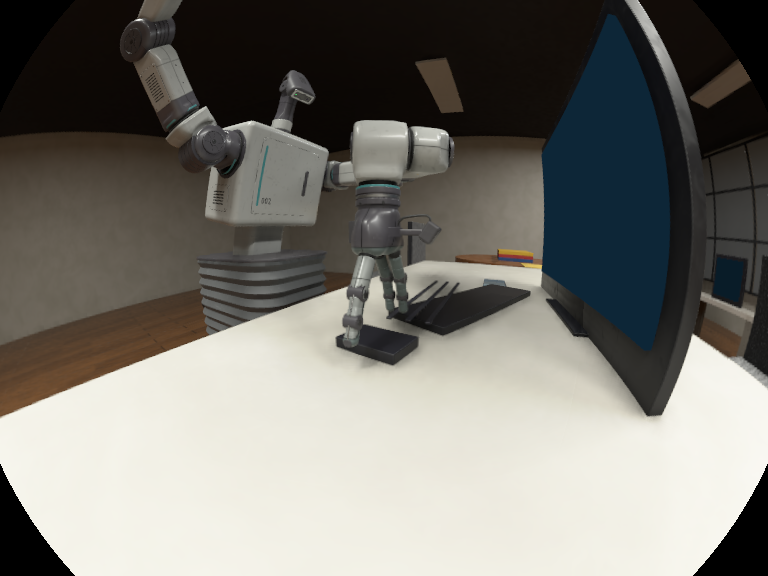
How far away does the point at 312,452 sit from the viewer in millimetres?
164

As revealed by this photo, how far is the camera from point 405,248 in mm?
5506

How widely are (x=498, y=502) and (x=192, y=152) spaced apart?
70.2 centimetres

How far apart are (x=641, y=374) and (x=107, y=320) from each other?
4.744 m

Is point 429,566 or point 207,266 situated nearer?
point 429,566

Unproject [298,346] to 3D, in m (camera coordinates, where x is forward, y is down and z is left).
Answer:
(0.359, 0.087, 0.128)

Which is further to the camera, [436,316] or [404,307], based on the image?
[436,316]

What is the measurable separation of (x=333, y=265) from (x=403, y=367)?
6.218 meters

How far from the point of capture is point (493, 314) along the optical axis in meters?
0.512

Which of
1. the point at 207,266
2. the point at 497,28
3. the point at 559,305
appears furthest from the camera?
the point at 497,28

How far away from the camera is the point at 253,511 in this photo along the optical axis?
10.1 centimetres

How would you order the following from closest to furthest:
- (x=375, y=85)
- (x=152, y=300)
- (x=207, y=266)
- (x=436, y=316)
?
(x=436, y=316), (x=207, y=266), (x=375, y=85), (x=152, y=300)

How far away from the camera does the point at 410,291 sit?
0.737 metres

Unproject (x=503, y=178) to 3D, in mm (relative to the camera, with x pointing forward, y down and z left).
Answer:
(4377, -2187, -2386)

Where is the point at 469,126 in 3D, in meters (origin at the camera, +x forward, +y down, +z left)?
(3.967, -3.062, -1.621)

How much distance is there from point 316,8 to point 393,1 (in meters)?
0.687

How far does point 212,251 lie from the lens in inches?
179.68

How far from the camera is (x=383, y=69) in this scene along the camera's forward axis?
236.3cm

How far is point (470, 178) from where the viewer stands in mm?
4649

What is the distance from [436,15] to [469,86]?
1.463m

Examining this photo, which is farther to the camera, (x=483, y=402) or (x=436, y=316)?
(x=436, y=316)

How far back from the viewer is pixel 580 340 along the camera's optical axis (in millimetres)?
346

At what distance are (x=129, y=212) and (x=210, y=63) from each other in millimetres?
2953
